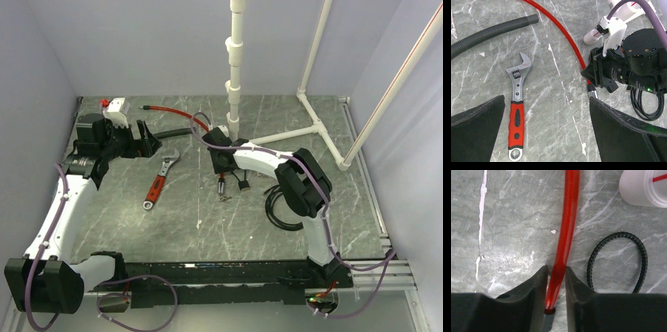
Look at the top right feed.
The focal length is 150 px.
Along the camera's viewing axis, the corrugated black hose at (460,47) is 31 cm out.
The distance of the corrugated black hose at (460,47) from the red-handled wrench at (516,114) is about 20 cm.
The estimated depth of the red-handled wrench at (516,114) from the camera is 33 cm.
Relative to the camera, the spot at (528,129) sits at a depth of 35 cm.
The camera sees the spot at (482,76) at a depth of 33 cm.
